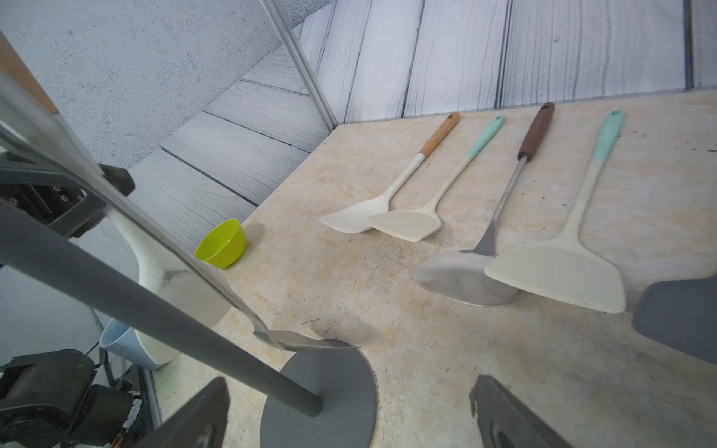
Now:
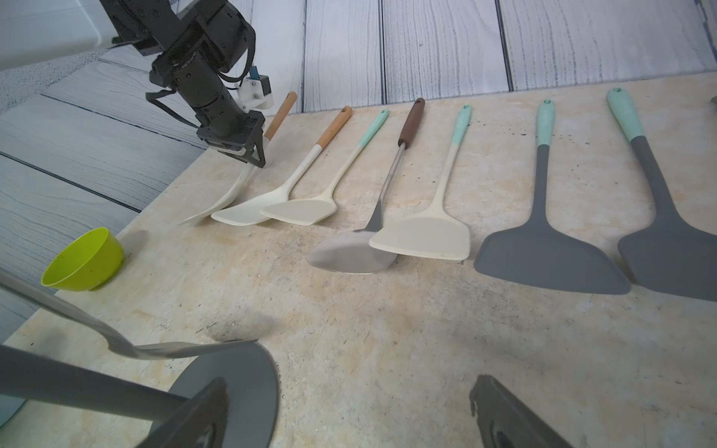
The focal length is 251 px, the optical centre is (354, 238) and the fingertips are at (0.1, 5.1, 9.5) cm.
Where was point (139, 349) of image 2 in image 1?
[275, 339]
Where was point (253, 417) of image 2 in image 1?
[352, 420]
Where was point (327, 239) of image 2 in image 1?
[431, 256]
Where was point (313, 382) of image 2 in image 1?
[412, 403]
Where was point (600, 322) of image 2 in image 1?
out of view
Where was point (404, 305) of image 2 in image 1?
[521, 346]
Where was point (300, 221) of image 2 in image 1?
[406, 236]
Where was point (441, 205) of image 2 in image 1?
[576, 235]
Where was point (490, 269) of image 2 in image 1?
[657, 332]
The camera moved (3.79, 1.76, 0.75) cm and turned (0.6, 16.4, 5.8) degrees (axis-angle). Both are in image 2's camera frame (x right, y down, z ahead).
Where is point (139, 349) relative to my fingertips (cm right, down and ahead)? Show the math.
Same point in image 1: (275, 339)
Lens distortion: small
Without the rotation = (275, 339) rotated by (-0.6, -16.4, -5.8) degrees = (198, 369)
Disparity in x = 198 − 139 = 59 px
Pixels from centre = 198 − 354 = -156 px
Depth = (focal length × move right − pixels from centre × move ahead) / disparity = (251 × 3.79 − (-156) × 0.75) / 59 = (951.29 − (-117)) / 59 = 1068.29 / 59 = 18.1 cm
Right of the camera ≈ -15.5 cm
Down from the camera ≈ 7.4 cm
Offset = (right, down, depth) − fingertips = (-15.5, 7.4, 18.1) − (0.1, 5.1, 9.5) = (-15.6, 2.3, 8.6) cm
Between the fingers? no
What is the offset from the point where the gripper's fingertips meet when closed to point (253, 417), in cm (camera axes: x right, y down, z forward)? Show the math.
Same point in image 1: (352, 420)
Lens distortion: small
Without the rotation = (352, 420) rotated by (-0.6, -16.4, -5.8) degrees = (298, 433)
Disparity in x = 298 − 253 = 45 px
Pixels from centre = 298 − 354 = -56 px
Depth = (focal length × move right − pixels from centre × move ahead) / disparity = (251 × 3.79 − (-56) × 0.75) / 45 = (951.29 − (-42)) / 45 = 993.29 / 45 = 22.1 cm
Right of the camera ≈ -8.9 cm
Down from the camera ≈ 14.7 cm
Offset = (right, down, depth) − fingertips = (-8.9, 14.7, 22.1) − (0.1, 5.1, 9.5) = (-9.0, 9.6, 12.6) cm
Between the fingers? no
